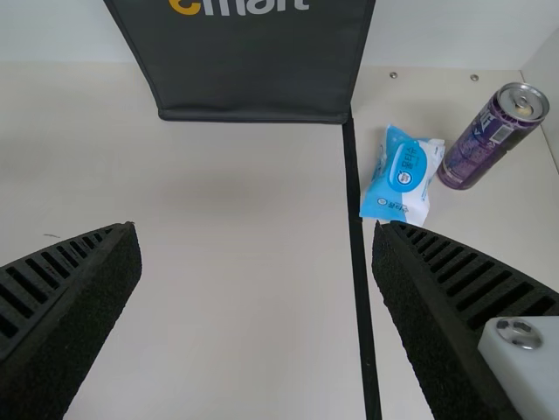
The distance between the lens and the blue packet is 44.5 centimetres.
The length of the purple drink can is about 15.6 centimetres.
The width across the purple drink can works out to 5.5 centimetres.
